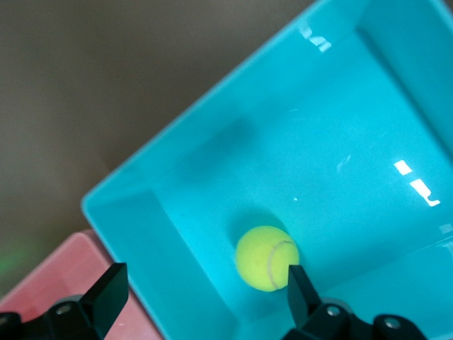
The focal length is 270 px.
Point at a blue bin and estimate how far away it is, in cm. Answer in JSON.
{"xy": [191, 170], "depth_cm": 32.9}
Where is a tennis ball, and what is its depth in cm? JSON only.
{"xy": [267, 258], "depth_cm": 26.5}
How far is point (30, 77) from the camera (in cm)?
36.9
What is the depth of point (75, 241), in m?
0.289
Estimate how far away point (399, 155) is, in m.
0.260
